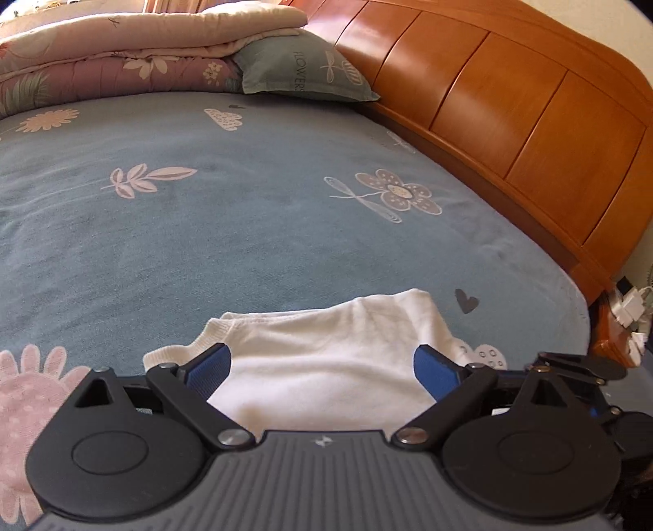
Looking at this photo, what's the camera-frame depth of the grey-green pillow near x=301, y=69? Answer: 0.673 metres
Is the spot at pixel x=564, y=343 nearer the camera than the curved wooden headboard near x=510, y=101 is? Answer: yes
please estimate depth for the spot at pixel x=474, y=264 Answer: 0.409 metres
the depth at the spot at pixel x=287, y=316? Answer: 0.235 metres
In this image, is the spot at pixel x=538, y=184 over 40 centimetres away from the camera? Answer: yes
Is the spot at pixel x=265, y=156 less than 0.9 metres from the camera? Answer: yes
